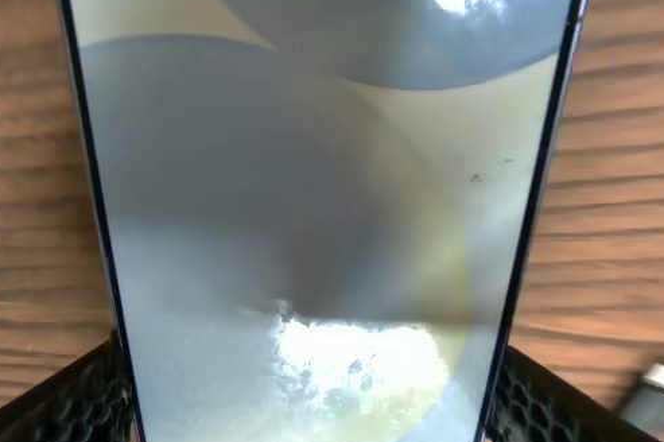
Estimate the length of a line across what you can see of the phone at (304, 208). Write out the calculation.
Actual size ≈ 7.2 cm
Opposite edges: (96, 208), (536, 208)
Size in the image = 536 − 96 = 440 px
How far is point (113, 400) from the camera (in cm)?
8.4
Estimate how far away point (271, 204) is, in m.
0.071
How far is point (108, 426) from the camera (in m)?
0.083
